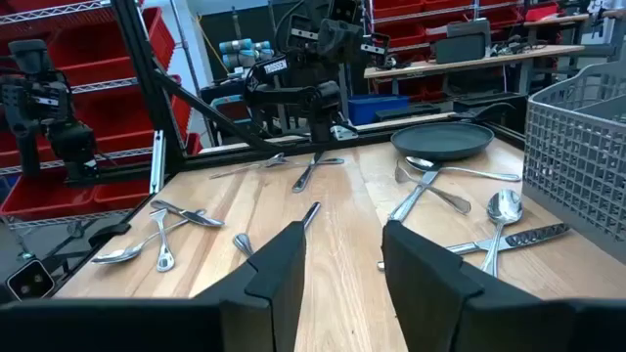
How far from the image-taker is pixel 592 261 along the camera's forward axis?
310mm

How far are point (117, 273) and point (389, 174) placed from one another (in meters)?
0.448

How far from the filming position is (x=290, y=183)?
60.8cm

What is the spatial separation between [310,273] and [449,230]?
182 mm

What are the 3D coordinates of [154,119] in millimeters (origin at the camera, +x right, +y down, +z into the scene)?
(-364, -131, 711)

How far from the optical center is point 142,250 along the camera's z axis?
45.5 cm

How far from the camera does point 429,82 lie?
10.891 ft

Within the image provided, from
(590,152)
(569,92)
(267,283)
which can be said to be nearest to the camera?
(267,283)

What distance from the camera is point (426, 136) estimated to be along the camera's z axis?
2.281 ft

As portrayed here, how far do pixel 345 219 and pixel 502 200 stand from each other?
0.667 ft

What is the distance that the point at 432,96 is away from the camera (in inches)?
131.20

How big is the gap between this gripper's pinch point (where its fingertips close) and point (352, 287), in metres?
0.238

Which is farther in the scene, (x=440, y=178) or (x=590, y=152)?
(x=440, y=178)

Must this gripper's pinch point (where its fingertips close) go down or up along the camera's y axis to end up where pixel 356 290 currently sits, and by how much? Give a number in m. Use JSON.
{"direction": "down", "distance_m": 0.097}

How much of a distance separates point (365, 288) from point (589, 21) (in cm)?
394.0

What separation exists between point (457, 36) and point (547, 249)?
9.820 ft

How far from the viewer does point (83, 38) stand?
87.7 cm

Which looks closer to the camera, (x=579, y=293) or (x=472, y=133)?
(x=579, y=293)

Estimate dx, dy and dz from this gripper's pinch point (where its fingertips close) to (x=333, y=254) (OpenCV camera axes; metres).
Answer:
(0.011, 0.075, 0.274)

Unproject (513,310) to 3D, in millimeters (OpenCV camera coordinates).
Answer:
(29, 20, 47)

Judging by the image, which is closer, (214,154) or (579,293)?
(579,293)

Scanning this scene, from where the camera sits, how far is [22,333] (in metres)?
0.035

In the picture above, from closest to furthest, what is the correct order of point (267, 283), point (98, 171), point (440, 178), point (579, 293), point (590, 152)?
point (267, 283)
point (579, 293)
point (590, 152)
point (440, 178)
point (98, 171)

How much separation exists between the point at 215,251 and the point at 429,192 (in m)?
0.331

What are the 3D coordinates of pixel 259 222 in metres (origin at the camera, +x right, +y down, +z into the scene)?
(-0.085, 0.068, 0.484)

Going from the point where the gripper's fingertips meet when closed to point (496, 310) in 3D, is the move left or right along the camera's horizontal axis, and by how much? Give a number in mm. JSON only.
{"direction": "right", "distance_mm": 19}

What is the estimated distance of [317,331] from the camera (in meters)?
0.281
